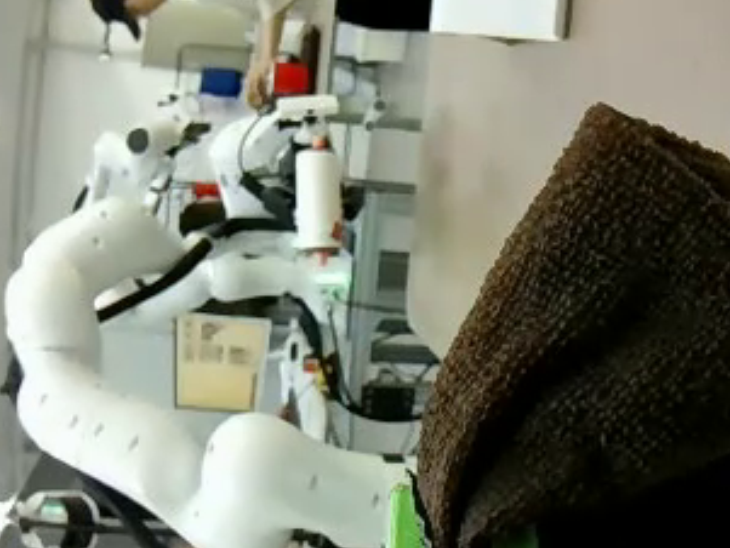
Check whether the distance from the camera to the point at (331, 401) is below 380 centimeters. Answer yes or no.
Yes
Report the depth value at the cloth near (673, 343). Use cm. Leave out the unit.
11
The point at (386, 374) or the point at (30, 328), farther from camera?
point at (386, 374)
Compute the depth difference, the point at (265, 328) minus the point at (694, 112). Use cm. Leave out the unit.
287
distance the point at (30, 328) and the cloth near (673, 343)
Use cm. Leave out the unit.
100
21 centimeters: is the point at (670, 30) farther than that from the camera? Answer yes or no.
Yes
